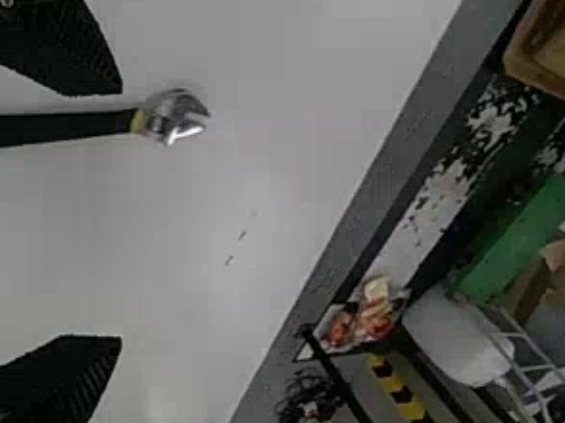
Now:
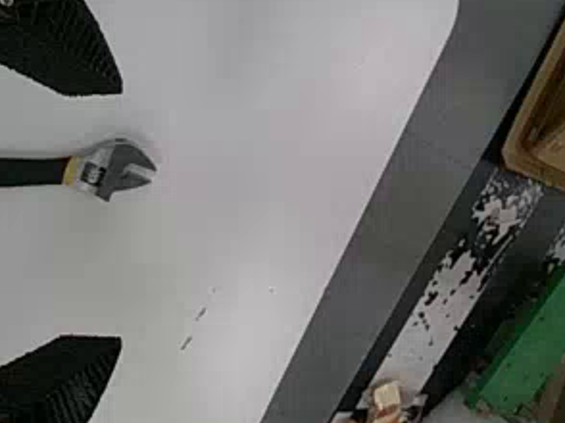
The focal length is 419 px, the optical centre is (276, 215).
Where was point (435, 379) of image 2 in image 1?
[419, 275]
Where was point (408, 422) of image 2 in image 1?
[393, 311]
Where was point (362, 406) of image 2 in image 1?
[353, 299]
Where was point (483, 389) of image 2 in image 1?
[461, 283]
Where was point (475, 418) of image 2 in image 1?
[452, 307]
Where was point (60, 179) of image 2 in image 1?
[127, 129]
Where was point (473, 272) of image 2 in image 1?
[463, 178]
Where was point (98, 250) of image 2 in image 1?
[159, 188]
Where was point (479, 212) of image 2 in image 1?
[474, 120]
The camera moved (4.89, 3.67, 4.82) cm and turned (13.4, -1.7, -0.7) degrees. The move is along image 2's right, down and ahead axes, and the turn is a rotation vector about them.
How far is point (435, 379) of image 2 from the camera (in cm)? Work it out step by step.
In image 1: (419, 275)
Lens distortion: small
Without the rotation = (419, 275) rotated by (-13.4, 1.7, 0.7) degrees = (442, 384)
Disparity in x = 442 - 435 = 7 px, too small to triangulate
Estimated depth ≈ 214.8 cm
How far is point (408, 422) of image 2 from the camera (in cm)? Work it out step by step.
In image 1: (393, 311)
Lens distortion: small
Without the rotation = (393, 311) rotated by (-13.4, 1.7, 0.7) degrees = (416, 425)
Disparity in x = 416 - 408 = 8 px, too small to triangulate
Estimated depth ≈ 216.6 cm
